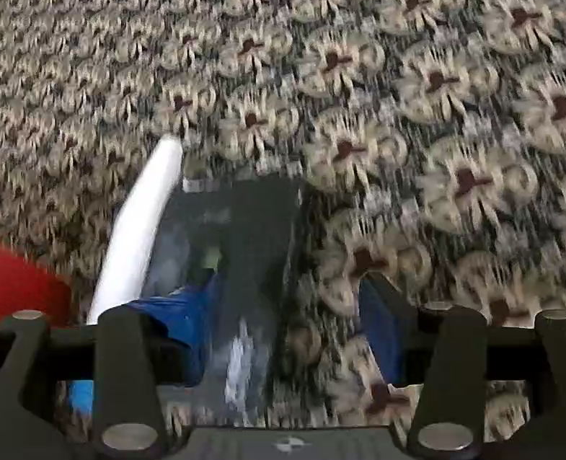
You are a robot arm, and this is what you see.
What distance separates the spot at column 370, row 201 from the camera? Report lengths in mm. ~204 mm.
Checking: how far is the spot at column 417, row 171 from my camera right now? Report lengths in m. ~0.200 m.
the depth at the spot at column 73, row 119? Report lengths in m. ~0.324 m.
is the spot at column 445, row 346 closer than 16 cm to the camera Yes.
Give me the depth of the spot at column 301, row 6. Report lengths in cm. ~26.5 cm.
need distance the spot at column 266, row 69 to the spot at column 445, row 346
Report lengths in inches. ~8.0 in.
